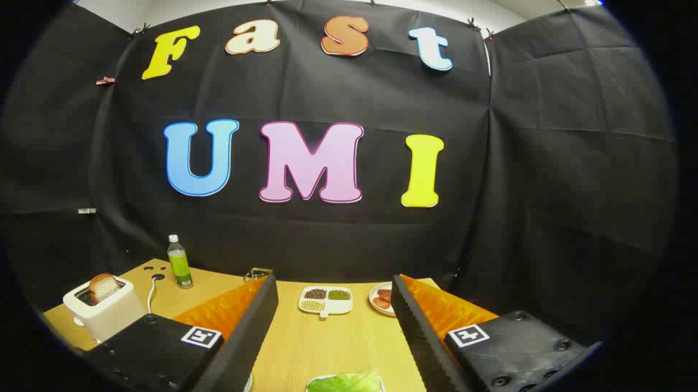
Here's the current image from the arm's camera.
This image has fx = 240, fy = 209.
Can you tell me whether the surface at (483,292) or the plate at (380,300) is closer to the camera?
Answer:
the plate at (380,300)
between the white divided dish at (326,301) and the surface at (289,262) which is further from camera
Answer:
the surface at (289,262)
Are the camera and the surface at (487,329) less than 4 cm apart?
Answer:
no
Quick one: depth of the green bottle at (179,262)?
Answer:
61 cm
